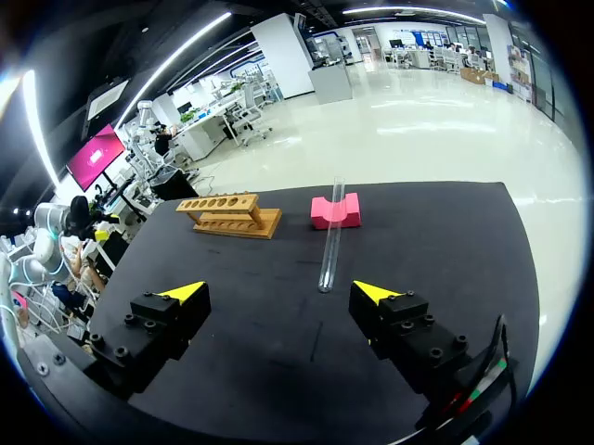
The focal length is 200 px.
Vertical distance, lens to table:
262 mm
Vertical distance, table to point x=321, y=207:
37 mm
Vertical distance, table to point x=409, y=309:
178 mm
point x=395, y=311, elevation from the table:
181 mm
